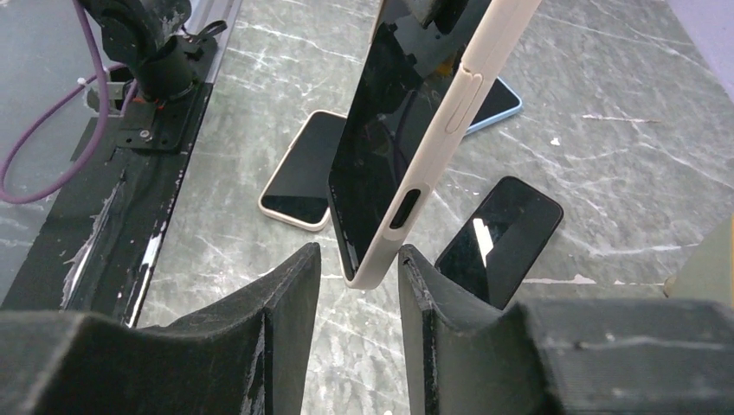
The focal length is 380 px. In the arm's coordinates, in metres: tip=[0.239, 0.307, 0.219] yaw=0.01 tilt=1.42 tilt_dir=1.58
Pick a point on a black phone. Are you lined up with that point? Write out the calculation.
Black phone: at (485, 261)
Going straight down, the gripper lands at: (359, 252)
Error right in the image ≈ 0.124 m
Error up in the image ≈ 0.084 m (as if seen from straight overhead; perspective puts the point's pixel below the landing spot)
Image right, in the arm's axes = (cos(yaw), sin(yaw)) = (cos(0.01), sin(0.01)) = (1.000, 0.010)
Image up, in the arm's axes = (-sin(yaw), cos(yaw)) = (-0.010, 1.000)
Move = error right × image right + error up × image up = 0.124 × (1.000, 0.010) + 0.084 × (-0.010, 1.000) = (0.123, 0.085) m
Goal = tip + move = (0.239, 0.307) + (0.123, 0.085) = (0.362, 0.392) m
Length of the move = √(0.123² + 0.085²) = 0.150 m
Lined up (within 0.02 m)? 0.150 ≥ 0.02, so no
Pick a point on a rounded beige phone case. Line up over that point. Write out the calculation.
Rounded beige phone case: at (467, 92)
Going straight down, the gripper lands at: (359, 252)
Error right in the image ≈ 0.027 m
Error up in the image ≈ 0.014 m
Image right, in the arm's axes = (cos(yaw), sin(yaw)) = (cos(0.01), sin(0.01)) = (1.000, 0.010)
Image up, in the arm's axes = (-sin(yaw), cos(yaw)) = (-0.010, 1.000)
Move = error right × image right + error up × image up = 0.027 × (1.000, 0.010) + 0.014 × (-0.010, 1.000) = (0.027, 0.014) m
Goal = tip + move = (0.239, 0.307) + (0.027, 0.014) = (0.266, 0.321) m
Length of the move = √(0.027² + 0.014²) = 0.030 m
Lined up before the move (within 0.02 m)? 0.030 ≥ 0.02, so no
